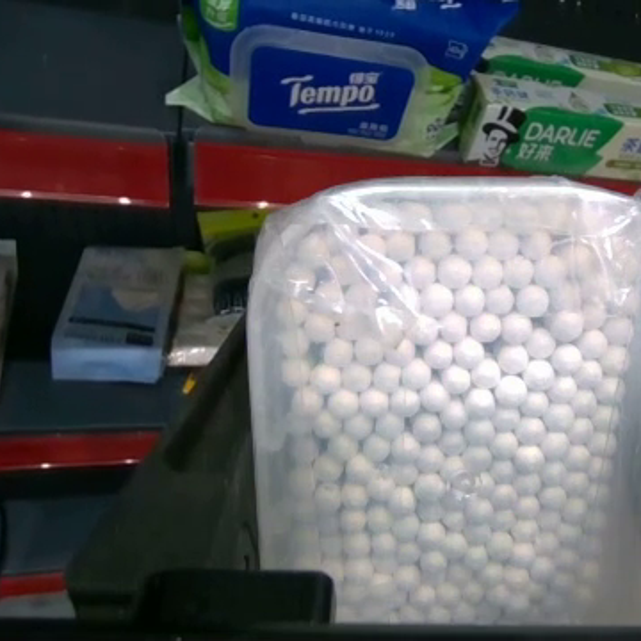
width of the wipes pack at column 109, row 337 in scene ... 12.0 cm
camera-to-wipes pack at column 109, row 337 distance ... 69.8 cm
